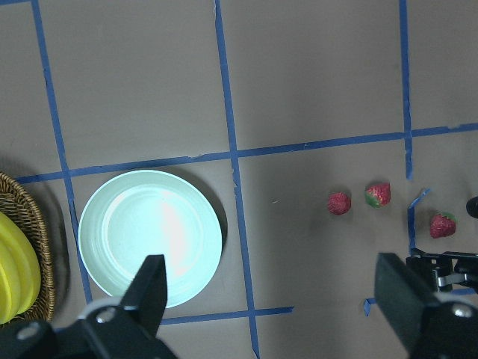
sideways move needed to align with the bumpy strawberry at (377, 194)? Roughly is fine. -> right by 16 centimeters
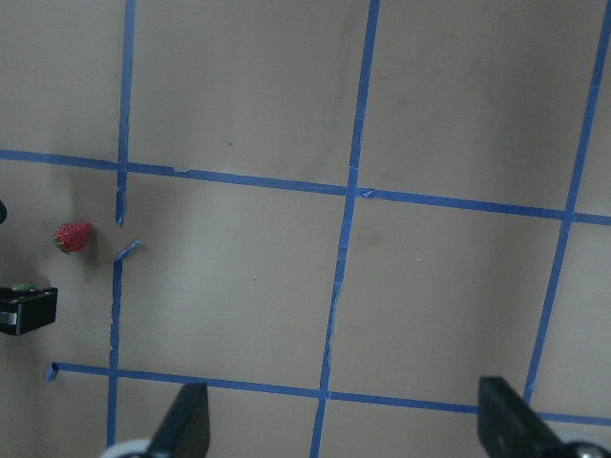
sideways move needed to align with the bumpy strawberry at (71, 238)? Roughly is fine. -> left by 26 centimeters
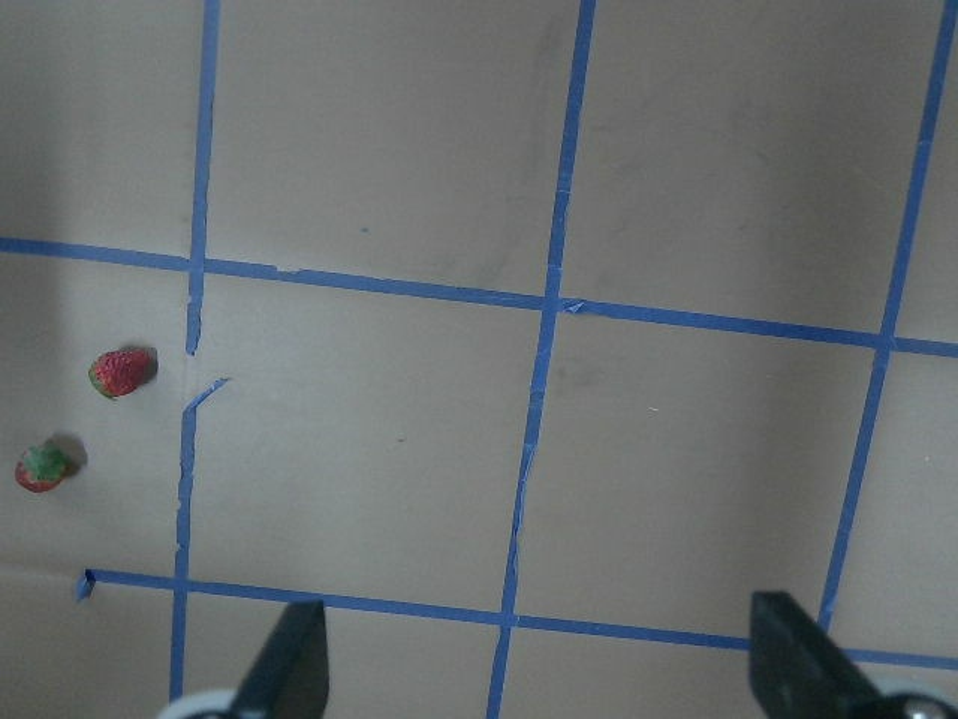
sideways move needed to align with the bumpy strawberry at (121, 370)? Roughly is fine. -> left by 26 centimeters
